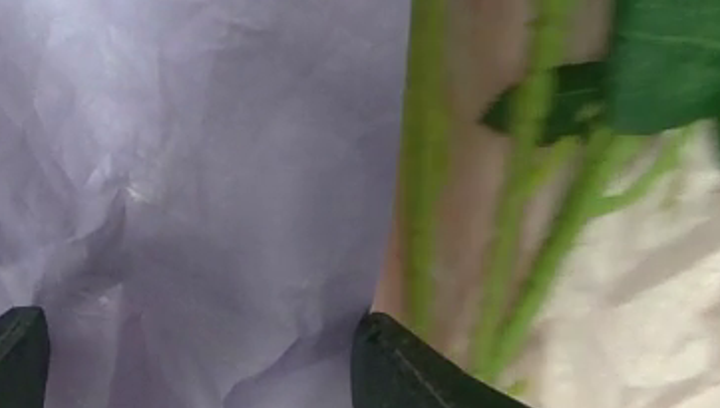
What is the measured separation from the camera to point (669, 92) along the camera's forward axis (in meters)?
0.178

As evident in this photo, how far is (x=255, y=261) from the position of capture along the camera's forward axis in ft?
0.461

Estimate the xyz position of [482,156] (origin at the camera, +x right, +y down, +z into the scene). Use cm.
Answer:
(2.6, -1.0, 19.9)

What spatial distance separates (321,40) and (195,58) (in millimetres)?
19

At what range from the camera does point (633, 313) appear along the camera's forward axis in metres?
0.198

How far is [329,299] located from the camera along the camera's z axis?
144 mm

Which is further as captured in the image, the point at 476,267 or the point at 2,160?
the point at 476,267

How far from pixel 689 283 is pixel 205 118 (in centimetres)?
11.3

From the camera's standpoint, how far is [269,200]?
0.138m

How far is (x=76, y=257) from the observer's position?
137 millimetres

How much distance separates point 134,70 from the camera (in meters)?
0.130

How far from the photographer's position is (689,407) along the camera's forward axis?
19.9 centimetres

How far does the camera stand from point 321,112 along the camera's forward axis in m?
0.136

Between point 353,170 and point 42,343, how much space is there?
58 mm

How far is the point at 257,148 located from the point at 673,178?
0.094 metres

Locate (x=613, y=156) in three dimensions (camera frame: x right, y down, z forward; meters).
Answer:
(0.051, -0.010, 0.189)

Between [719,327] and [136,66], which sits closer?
[136,66]

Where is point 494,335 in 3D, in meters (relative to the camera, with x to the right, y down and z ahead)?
(0.030, 0.031, 0.207)

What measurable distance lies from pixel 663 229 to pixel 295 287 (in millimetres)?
88

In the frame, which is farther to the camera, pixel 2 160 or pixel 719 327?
pixel 719 327

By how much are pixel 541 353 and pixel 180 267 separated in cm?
10.0
